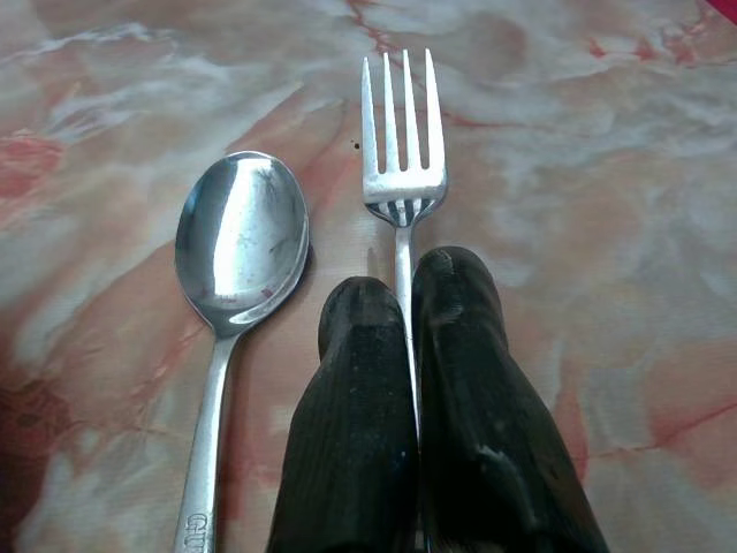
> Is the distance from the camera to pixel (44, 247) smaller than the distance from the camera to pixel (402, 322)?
no
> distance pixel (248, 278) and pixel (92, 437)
54 mm
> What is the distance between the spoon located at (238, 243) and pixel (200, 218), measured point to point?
16 mm
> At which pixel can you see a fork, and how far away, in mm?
(404, 184), 131 mm
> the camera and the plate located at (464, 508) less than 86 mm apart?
not in the image
